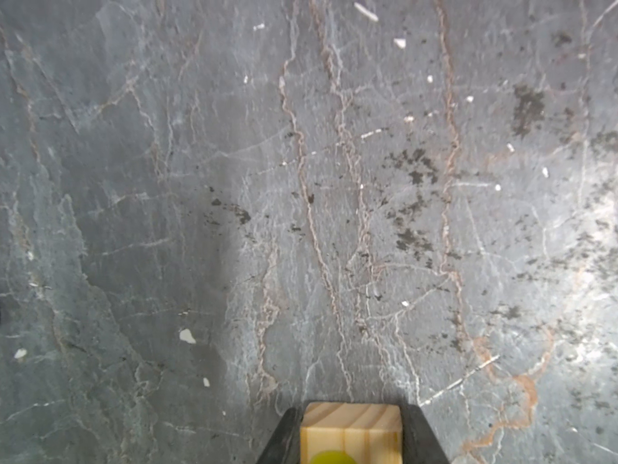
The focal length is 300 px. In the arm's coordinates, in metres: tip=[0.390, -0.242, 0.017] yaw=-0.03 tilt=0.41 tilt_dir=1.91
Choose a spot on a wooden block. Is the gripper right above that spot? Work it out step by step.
Wooden block: at (349, 434)
Spot straight below the gripper: (353, 428)
Error right in the picture: about 0.001 m
Error up in the picture: about 0.007 m
Picture right, in the arm's axes = (cos(yaw), sin(yaw)) = (cos(-0.03), sin(-0.03)) = (1.000, -0.030)
Picture up, in the arm's axes = (-sin(yaw), cos(yaw)) = (0.030, 1.000)
Move = error right * picture right + error up * picture up = 0.001 * (1.000, -0.030) + 0.007 * (0.030, 1.000) = (0.001, 0.007) m
Goal = tip + move = (0.390, -0.242) + (0.001, 0.007) = (0.391, -0.235) m
Distance to move = sqrt(0.001^2 + 0.007^2) = 0.007 m
Lined up (within 0.02 m)? 0.007 < 0.02, so yes
